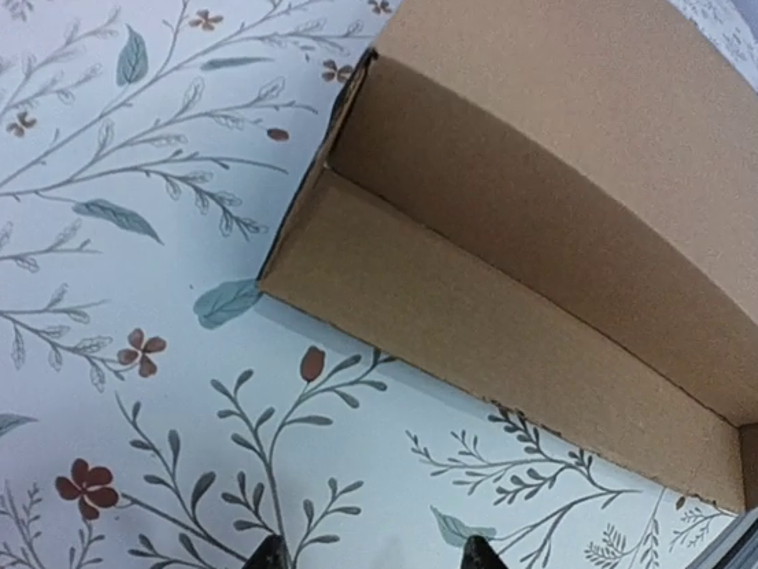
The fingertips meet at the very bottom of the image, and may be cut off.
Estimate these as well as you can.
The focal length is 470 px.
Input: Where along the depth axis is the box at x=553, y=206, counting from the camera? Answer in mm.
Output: 132 mm
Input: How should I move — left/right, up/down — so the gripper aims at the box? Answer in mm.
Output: 53 mm to the right, 62 mm up
